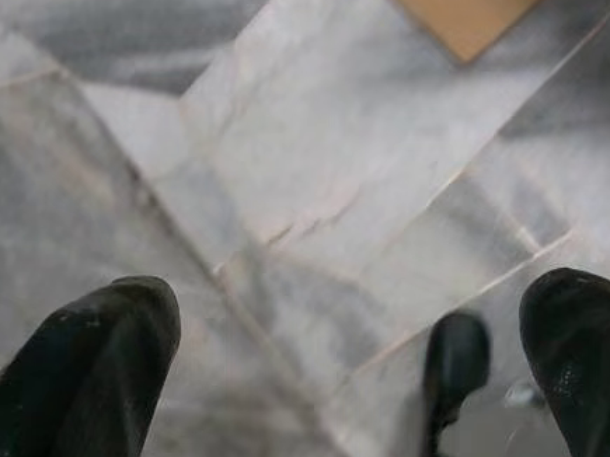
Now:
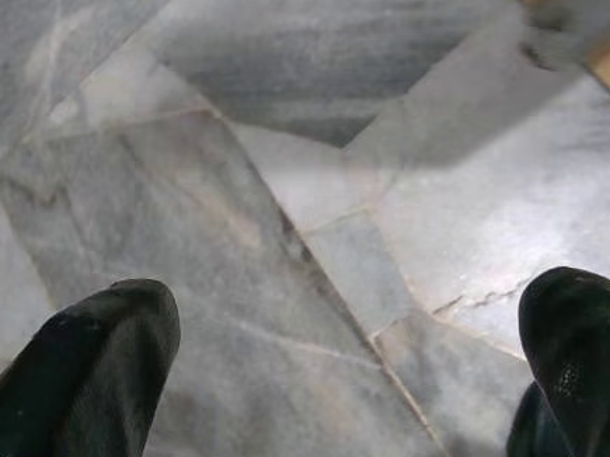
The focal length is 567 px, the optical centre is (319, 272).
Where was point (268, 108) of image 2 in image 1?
[111, 65]
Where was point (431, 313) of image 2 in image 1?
[265, 243]
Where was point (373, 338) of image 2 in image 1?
[216, 271]
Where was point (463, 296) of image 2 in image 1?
[293, 225]
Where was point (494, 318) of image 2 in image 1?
[321, 243]
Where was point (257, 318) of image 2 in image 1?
[113, 263]
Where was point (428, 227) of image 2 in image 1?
[259, 165]
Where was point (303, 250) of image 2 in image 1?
[150, 196]
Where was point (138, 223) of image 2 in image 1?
[1, 184]
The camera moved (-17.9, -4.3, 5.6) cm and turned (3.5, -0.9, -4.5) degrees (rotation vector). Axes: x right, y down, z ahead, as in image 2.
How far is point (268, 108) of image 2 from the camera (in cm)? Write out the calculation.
In image 1: (111, 65)
Lens distortion: small
Corrected for the turn = (111, 65) rotated by (-3.5, 0.9, 4.5) degrees = (140, 90)
Shift in x = 140 - 268 = -128 px
Pixels from centre = 140 - 319 = -179 px
Depth = (focal length * move right - pixels from centre * move ahead) / shift = (567 * (-17.9) - (-179) * 5.6) / (-128) = (-10149.3 - (-1002.4)) / (-128) = -9146.9 / (-128) = 71.5 cm
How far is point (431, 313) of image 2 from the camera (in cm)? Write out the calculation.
In image 1: (265, 243)
Lens distortion: small
Corrected for the turn = (265, 243) rotated by (-3.5, 0.9, 4.5) degrees = (275, 274)
Shift in x = 275 - 431 = -156 px
Pixels from centre = 275 - 319 = -44 px
Depth = (focal length * move right - pixels from centre * move ahead) / shift = (567 * (-17.9) - (-44) * 5.6) / (-156) = (-10149.3 - (-246.4)) / (-156) = -9902.9 / (-156) = 63.5 cm
